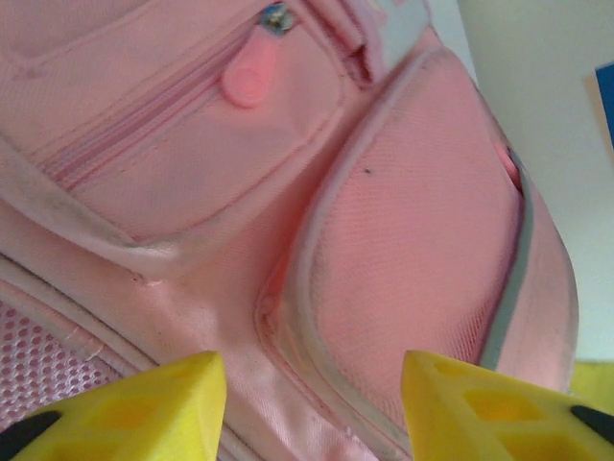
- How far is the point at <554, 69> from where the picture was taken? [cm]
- 54.8 cm
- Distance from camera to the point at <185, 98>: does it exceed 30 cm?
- no
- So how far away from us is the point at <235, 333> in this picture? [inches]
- 4.3 in
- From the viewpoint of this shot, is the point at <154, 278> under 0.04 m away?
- no
